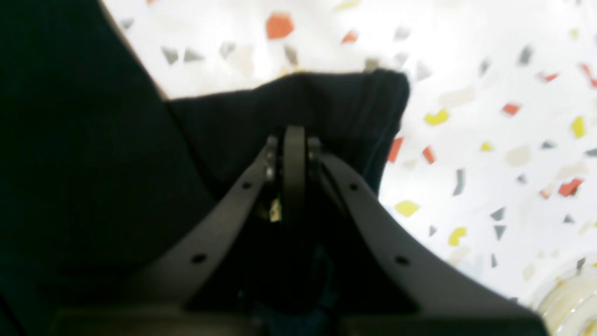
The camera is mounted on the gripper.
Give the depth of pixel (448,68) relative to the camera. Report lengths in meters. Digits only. 0.124
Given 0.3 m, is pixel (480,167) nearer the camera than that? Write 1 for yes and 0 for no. 1
